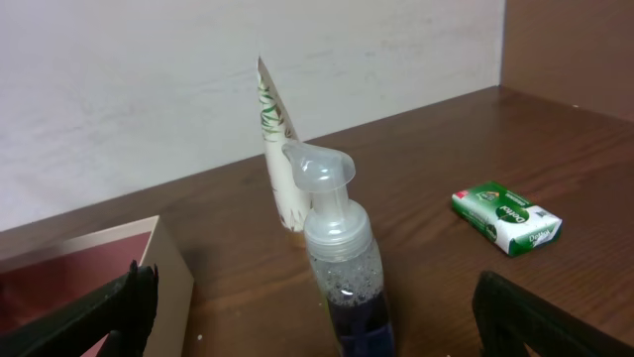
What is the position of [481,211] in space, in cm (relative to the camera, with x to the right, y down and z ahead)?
(17.0, 3.5, 32.4)

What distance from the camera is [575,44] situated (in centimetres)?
51.3

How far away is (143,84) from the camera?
525 mm

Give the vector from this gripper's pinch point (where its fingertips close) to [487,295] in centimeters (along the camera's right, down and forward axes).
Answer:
(4.8, -0.2, -0.7)

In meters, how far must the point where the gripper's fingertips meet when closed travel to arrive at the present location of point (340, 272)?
0.093

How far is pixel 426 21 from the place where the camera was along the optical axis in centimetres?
59.7

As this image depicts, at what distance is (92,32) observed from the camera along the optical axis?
1.561ft

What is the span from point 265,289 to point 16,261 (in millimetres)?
241

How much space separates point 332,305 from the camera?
20.0 centimetres

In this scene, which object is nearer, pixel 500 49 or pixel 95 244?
pixel 95 244

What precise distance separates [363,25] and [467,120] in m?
0.252

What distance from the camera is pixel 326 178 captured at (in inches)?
7.01

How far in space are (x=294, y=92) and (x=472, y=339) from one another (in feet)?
1.562

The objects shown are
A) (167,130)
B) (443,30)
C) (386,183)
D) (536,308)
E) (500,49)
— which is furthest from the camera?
(500,49)

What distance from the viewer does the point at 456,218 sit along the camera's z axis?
0.358m

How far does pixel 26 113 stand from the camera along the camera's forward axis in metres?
0.501

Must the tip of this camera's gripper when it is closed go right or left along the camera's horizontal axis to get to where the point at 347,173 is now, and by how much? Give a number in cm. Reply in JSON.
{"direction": "right", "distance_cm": 1.9}

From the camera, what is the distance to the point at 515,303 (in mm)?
76

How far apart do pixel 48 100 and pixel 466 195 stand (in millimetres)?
620

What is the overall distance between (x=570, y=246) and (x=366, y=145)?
33.1 centimetres

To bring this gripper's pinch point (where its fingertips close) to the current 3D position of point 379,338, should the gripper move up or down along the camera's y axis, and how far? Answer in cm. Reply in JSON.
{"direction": "down", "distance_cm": 7.4}

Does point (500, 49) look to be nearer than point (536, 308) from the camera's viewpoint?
No

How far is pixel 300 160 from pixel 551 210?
30.3 cm

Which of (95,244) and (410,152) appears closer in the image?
(95,244)

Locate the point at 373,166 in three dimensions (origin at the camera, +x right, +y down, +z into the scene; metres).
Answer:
(0.093, -0.017, 0.500)

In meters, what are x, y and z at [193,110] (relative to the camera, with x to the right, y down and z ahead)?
(-0.212, -0.117, 0.563)

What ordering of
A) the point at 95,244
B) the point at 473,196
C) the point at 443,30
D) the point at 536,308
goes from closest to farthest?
the point at 536,308 → the point at 95,244 → the point at 473,196 → the point at 443,30
